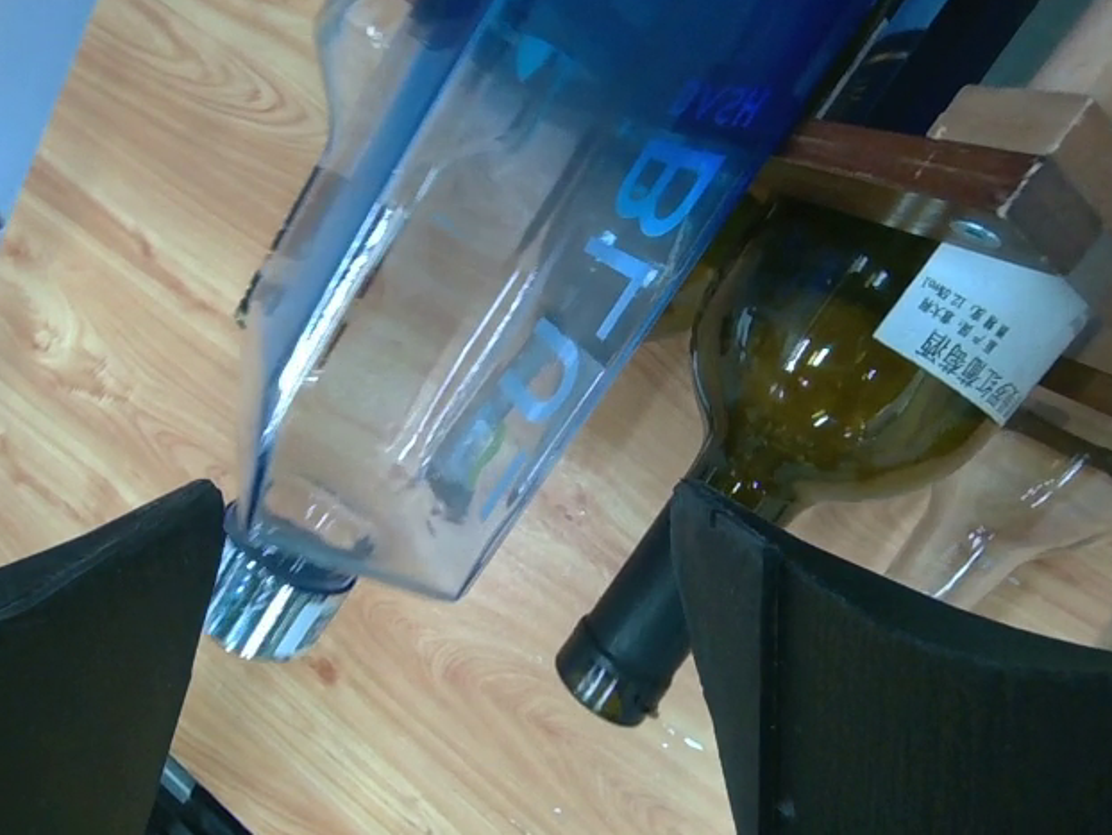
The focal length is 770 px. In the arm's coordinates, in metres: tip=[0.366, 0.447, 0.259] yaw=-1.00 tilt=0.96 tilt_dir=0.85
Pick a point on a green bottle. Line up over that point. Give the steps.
Green bottle: pixel (817, 371)
Spot straight below the gripper: (461, 498)
Offset right in the image ≈ 0.069 m
Offset up in the image ≈ 0.027 m
Image right, in the arm's axes = (cos(yaw), sin(yaw)) = (cos(-1.00), sin(-1.00)) = (0.540, -0.841)
Image up, in the arm's axes = (-sin(yaw), cos(yaw)) = (0.841, 0.540)
Move = offset right × image right + offset up × image up = 0.069 × (0.540, -0.841) + 0.027 × (0.841, 0.540) = (0.060, -0.043) m
New position = tip + move = (0.366, 0.447) + (0.060, -0.043) = (0.426, 0.404) m
Length of the move = √(0.060² + (-0.043)²) = 0.074 m
Lined up before the move (within 0.02 m)? 0.074 ≥ 0.02, so no
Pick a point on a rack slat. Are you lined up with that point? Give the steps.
Rack slat: pixel (1048, 174)
Spot straight below the gripper: (461, 498)
Offset right in the image ≈ 0.094 m
Offset up in the image ≈ 0.048 m
Image right, in the arm's axes = (cos(yaw), sin(yaw)) = (cos(-1.00), sin(-1.00)) = (0.540, -0.841)
Image up, in the arm's axes = (-sin(yaw), cos(yaw)) = (0.841, 0.540)
Move = offset right × image right + offset up × image up = 0.094 × (0.540, -0.841) + 0.048 × (0.841, 0.540) = (0.091, -0.053) m
New position = tip + move = (0.366, 0.447) + (0.091, -0.053) = (0.457, 0.394) m
Length of the move = √(0.091² + (-0.053)²) = 0.105 m
Lined up (within 0.02 m)? 0.105 ≥ 0.02, so no
